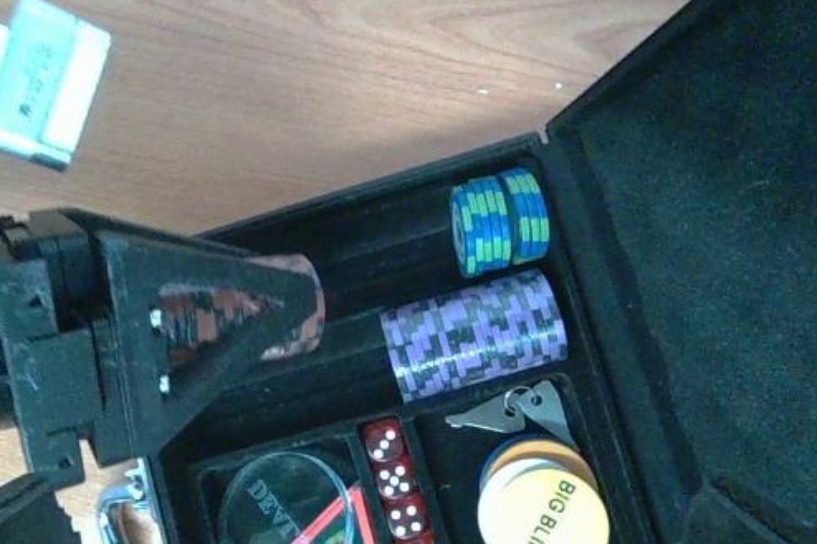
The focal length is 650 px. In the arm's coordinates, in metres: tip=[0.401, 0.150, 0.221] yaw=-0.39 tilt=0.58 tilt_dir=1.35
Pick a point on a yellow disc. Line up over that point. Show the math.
Yellow disc: pixel (551, 529)
Going straight down, the gripper lands at: (422, 413)
Offset right in the image ≈ 0.052 m
Offset up in the image ≈ -0.046 m
Image right, in the arm's axes = (cos(yaw), sin(yaw)) = (cos(-0.39), sin(-0.39)) = (0.925, -0.380)
Image up, in the arm's axes = (-sin(yaw), cos(yaw)) = (0.380, 0.925)
Move = offset right × image right + offset up × image up = 0.052 × (0.925, -0.380) + (-0.046) × (0.380, 0.925) = (0.031, -0.062) m
Target = tip + move = (0.401, 0.150) + (0.031, -0.062) = (0.432, 0.088) m
Length of the move = √(0.031² + (-0.062)²) = 0.069 m
Lined up already (within 0.02 m)? 0.069 ≥ 0.02, so no
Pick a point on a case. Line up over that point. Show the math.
Case: pixel (716, 177)
Going straight down, the gripper lands at: (422, 413)
Offset right in the image ≈ 0.097 m
Offset up in the image ≈ 0.081 m
Image right, in the arm's axes = (cos(yaw), sin(yaw)) = (cos(-0.39), sin(-0.39)) = (0.925, -0.380)
Image up, in the arm's axes = (-sin(yaw), cos(yaw)) = (0.380, 0.925)
Move = offset right × image right + offset up × image up = 0.097 × (0.925, -0.380) + 0.081 × (0.380, 0.925) = (0.121, 0.038) m
Target = tip + move = (0.401, 0.150) + (0.121, 0.038) = (0.522, 0.188) m
Length of the move = √(0.121² + 0.038²) = 0.127 m
Lined up already (within 0.02 m)? 0.127 ≥ 0.02, so no
